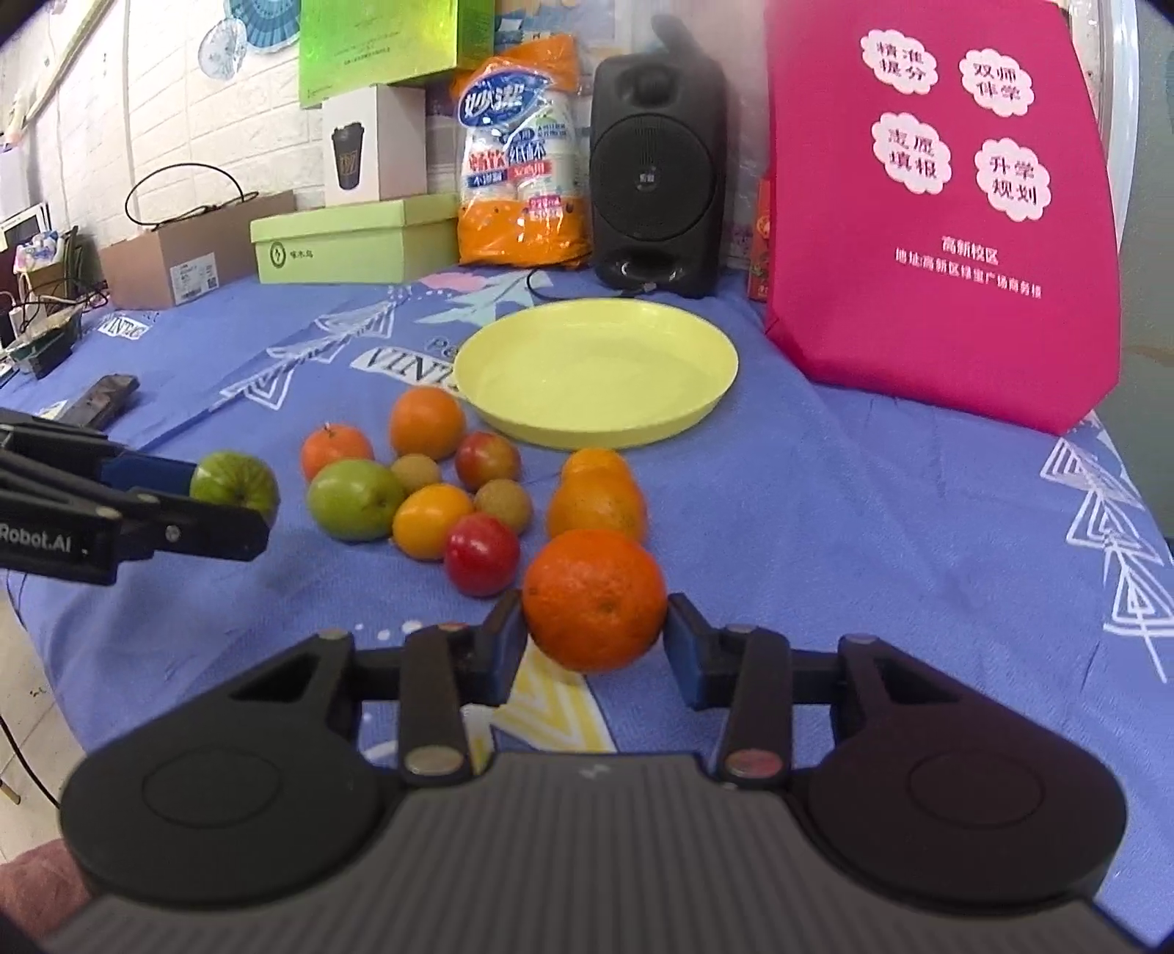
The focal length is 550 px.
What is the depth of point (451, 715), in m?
0.07
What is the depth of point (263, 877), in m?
0.03
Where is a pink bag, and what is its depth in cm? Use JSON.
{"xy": [943, 256], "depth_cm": 31.0}
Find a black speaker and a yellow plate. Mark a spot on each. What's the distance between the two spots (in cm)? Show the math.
Black speaker: pixel (658, 111), depth ≈ 39.8 cm
Yellow plate: pixel (588, 372), depth ≈ 36.4 cm
Gap across the image ≈ 25.2 cm
Depth gap = 39.8 - 36.4 = 3.4 cm
Straight-line distance = √(gap across the image² + depth gap²) = √(25.2² + 3.4²) = 25.4 cm
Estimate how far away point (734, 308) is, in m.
0.45
